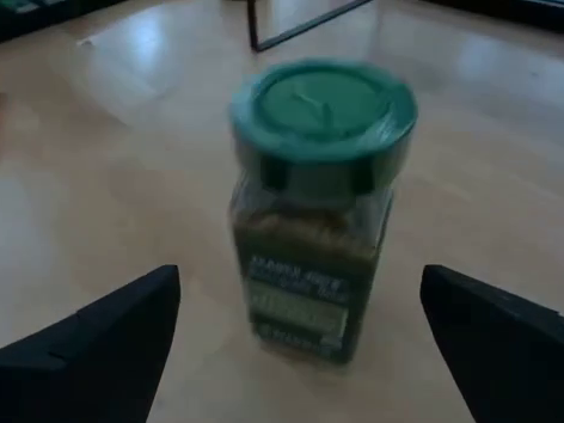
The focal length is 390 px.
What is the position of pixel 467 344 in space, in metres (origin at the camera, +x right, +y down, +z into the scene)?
(0.041, 0.029, 0.087)

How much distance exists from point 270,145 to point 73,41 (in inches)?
16.77

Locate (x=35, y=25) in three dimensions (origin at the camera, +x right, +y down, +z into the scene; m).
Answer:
(-0.277, -0.208, 0.417)

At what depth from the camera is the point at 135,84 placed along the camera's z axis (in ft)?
1.105

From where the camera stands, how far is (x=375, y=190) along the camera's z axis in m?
0.095

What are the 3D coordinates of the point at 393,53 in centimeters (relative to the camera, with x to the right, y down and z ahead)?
(10.1, -14.5, 35.8)

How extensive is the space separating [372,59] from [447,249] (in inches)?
8.55

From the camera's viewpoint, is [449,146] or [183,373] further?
[449,146]

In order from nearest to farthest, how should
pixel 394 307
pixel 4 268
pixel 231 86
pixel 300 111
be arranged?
pixel 300 111 → pixel 394 307 → pixel 4 268 → pixel 231 86

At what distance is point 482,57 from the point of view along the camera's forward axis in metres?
0.343

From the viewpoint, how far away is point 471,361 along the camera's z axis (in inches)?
3.38

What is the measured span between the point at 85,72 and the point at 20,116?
3.09 inches

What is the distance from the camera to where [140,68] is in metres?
0.358

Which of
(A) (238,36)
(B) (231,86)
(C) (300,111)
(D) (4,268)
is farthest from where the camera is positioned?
(A) (238,36)

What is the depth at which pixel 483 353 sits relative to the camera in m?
0.082

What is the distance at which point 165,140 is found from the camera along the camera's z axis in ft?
0.910

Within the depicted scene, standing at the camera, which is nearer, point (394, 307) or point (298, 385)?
point (298, 385)

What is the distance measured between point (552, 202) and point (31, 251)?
0.955ft

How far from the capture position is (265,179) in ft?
0.314

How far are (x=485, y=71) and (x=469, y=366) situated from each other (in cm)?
30.9

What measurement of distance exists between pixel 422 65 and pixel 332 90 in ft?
0.895

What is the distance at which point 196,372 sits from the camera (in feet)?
0.523

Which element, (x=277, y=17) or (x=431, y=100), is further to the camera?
(x=277, y=17)
